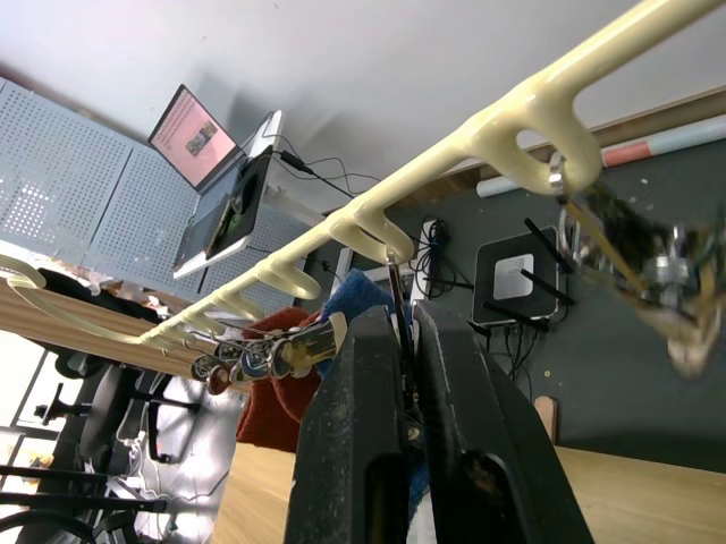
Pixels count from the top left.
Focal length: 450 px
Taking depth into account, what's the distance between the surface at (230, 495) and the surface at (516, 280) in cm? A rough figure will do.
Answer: 75
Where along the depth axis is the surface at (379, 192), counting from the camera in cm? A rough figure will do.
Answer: 10
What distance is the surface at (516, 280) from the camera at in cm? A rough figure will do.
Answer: 104
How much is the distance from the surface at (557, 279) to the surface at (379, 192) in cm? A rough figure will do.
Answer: 96
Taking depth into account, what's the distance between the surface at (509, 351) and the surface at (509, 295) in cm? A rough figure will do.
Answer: 13
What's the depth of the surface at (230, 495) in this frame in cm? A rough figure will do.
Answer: 60
